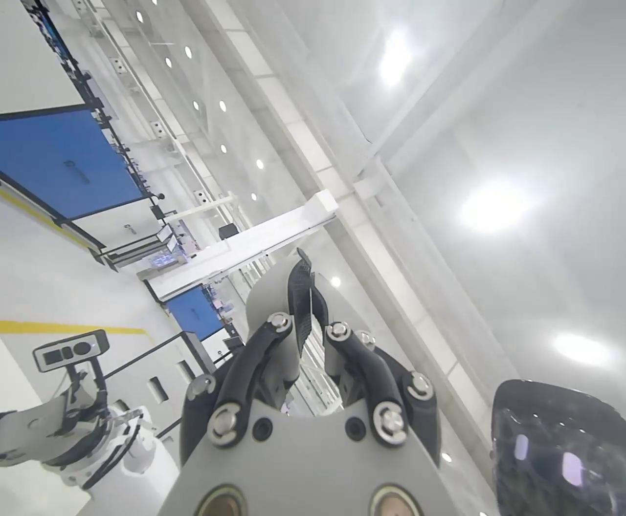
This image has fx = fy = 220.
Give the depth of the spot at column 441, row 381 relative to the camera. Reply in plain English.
The depth of the spot at column 441, row 381 is 3.503 m.
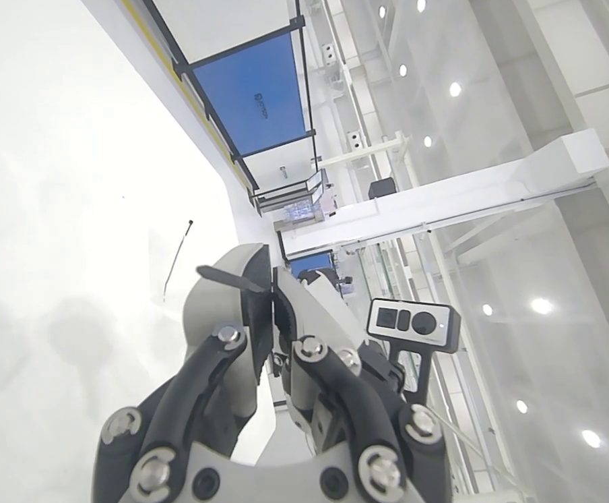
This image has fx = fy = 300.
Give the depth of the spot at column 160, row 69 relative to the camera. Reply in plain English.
The depth of the spot at column 160, row 69 is 1.615 m.
